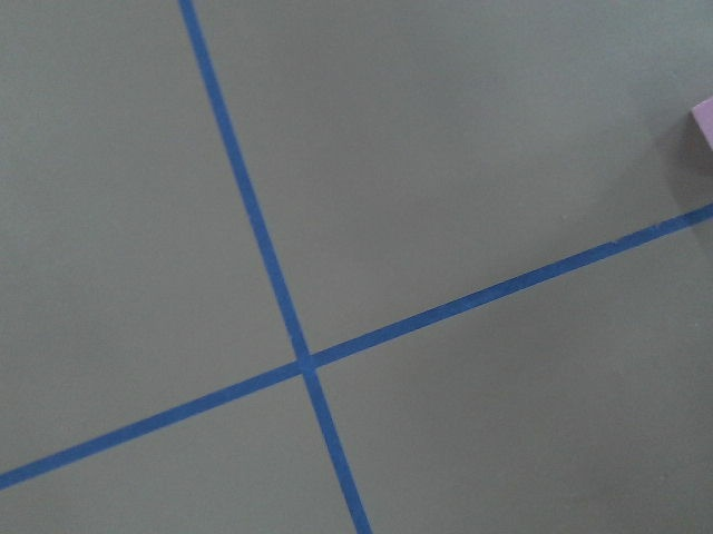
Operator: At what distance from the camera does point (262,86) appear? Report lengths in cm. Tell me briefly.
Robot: Point (262,86) appears at a camera distance of 37.7 centimetres.
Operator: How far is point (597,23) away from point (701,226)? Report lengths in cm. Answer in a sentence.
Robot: Taking depth into account, point (597,23) and point (701,226) are 16.6 centimetres apart.
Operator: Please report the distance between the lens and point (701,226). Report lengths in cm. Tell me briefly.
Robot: Along the camera's viewing axis, point (701,226) is 37.0 centimetres out.
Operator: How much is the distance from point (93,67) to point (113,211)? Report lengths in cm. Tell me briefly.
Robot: The distance from point (93,67) to point (113,211) is 10.9 centimetres.
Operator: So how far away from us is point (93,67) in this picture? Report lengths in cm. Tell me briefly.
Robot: Point (93,67) lies at roughly 37.8 centimetres from the camera.
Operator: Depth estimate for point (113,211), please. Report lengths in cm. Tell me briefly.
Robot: The camera is separated from point (113,211) by 37.0 centimetres.
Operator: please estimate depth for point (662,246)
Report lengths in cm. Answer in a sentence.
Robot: As far as I can tell, point (662,246) is 36.9 centimetres from the camera.
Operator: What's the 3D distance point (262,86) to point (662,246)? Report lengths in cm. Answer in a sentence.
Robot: In the real scene, point (262,86) and point (662,246) are separated by 31.1 centimetres, point to point.
